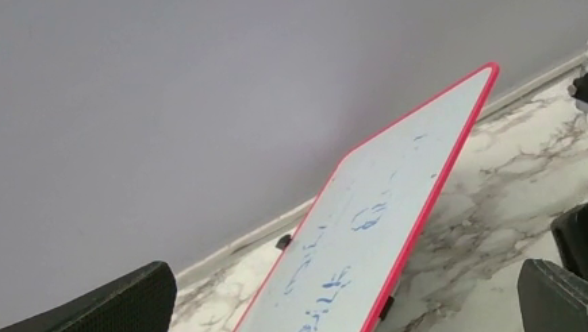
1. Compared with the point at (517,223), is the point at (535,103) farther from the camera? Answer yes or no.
Yes
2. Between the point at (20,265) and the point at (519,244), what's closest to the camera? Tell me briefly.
The point at (519,244), I think.
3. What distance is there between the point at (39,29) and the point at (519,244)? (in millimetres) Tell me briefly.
Roughly 540 millimeters.
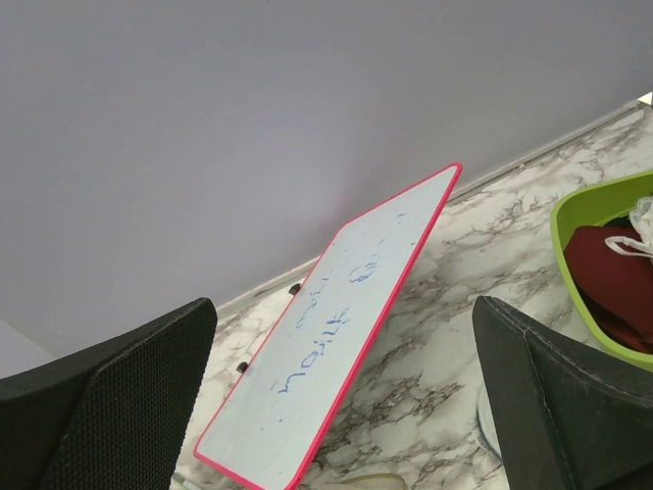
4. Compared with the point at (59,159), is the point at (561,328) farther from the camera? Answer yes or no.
No
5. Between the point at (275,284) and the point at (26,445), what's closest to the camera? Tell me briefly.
The point at (26,445), I think.
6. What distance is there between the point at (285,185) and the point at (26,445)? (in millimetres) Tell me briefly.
Roughly 675 millimeters.
